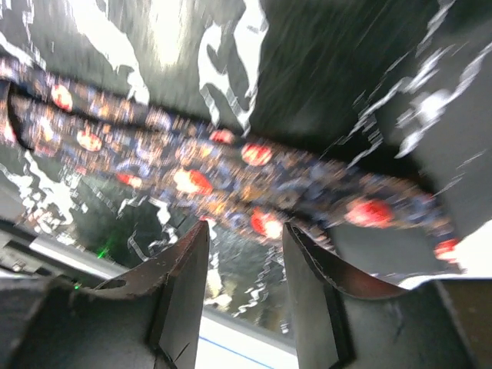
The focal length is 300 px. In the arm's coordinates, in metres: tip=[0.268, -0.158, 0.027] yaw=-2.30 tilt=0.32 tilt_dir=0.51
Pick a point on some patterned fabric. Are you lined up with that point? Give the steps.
Patterned fabric: pixel (251, 184)
Going straight down, the gripper lands at: (252, 208)
Offset right in the image ≈ 0.000 m
Offset up in the image ≈ 0.018 m
Image right, in the arm's axes = (cos(yaw), sin(yaw)) = (cos(-2.30), sin(-2.30)) = (-0.666, -0.746)
Image up, in the arm's axes = (-sin(yaw), cos(yaw)) = (0.746, -0.666)
Move = offset right * image right + offset up * image up = 0.000 * (-0.666, -0.746) + 0.018 * (0.746, -0.666) = (0.013, -0.012) m
Goal = tip + move = (0.268, -0.158) + (0.013, -0.012) = (0.281, -0.170) m
Distance to move = sqrt(0.013^2 + (-0.012)^2) = 0.018 m
Lined up (within 0.02 m)? 0.018 < 0.02, so yes
